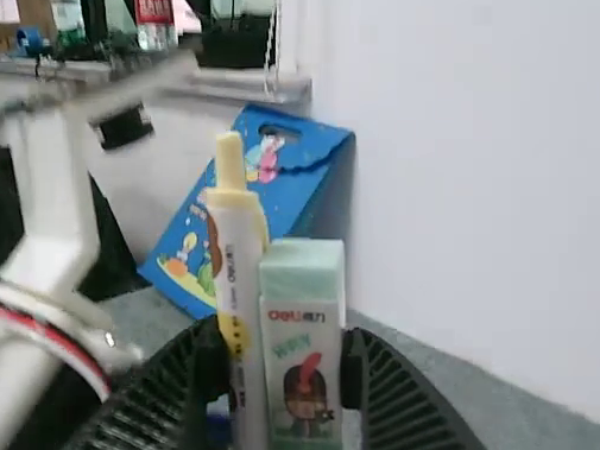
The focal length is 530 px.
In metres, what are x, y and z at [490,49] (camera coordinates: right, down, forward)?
(0.176, -0.162, 0.495)

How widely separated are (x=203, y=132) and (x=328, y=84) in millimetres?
395

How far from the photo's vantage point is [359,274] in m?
0.635

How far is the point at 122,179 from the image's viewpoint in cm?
130.5

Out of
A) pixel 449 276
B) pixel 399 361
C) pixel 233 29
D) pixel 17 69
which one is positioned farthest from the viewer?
pixel 17 69

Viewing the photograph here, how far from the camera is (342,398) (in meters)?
0.123

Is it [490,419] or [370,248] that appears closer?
[490,419]

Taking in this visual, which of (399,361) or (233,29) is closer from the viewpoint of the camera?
(399,361)

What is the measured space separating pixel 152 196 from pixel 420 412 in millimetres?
1162

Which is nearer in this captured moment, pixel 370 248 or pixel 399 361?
pixel 399 361

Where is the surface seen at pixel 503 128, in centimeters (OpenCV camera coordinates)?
(18.5, -8.8, 48.6)

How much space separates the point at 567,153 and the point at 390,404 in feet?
1.355

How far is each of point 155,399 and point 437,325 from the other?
49.6 centimetres

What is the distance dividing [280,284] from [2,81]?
2.078 metres

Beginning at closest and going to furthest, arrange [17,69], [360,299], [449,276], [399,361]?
[399,361] < [449,276] < [360,299] < [17,69]

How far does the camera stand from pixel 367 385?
0.105 meters

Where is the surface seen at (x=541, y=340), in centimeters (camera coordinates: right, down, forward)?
(21.6, 10.3, 47.4)

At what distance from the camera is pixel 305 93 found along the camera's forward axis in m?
0.693

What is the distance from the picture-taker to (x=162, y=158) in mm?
1136

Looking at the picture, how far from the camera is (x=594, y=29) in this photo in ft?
1.390

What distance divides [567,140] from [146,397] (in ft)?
1.439

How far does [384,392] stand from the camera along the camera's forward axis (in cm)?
10.2

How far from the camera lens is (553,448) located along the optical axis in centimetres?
41.9
